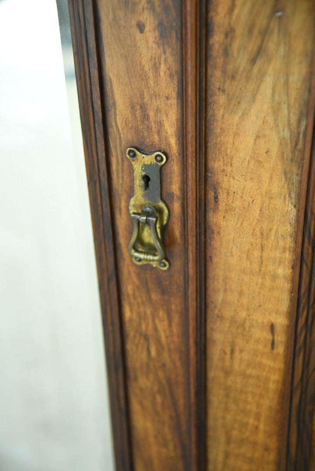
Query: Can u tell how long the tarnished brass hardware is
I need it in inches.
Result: 3.8 inches
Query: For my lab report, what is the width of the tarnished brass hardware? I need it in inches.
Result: 1.3 inches
